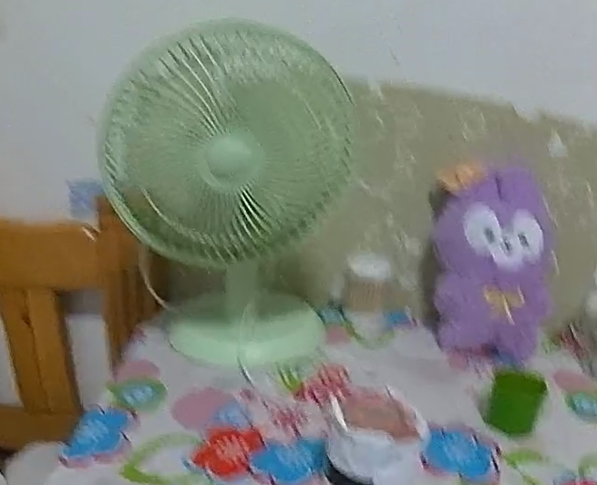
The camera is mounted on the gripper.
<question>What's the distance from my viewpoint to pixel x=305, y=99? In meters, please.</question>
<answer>0.457 meters</answer>
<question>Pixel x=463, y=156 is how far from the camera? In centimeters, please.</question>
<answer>65.6 centimeters</answer>
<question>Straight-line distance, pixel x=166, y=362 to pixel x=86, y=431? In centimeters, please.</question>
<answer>13.3 centimeters</answer>
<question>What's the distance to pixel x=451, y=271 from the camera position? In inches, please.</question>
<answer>24.4 inches</answer>
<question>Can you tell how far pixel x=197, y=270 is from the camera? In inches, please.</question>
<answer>28.0 inches</answer>
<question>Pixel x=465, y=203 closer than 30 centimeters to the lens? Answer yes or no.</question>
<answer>No</answer>
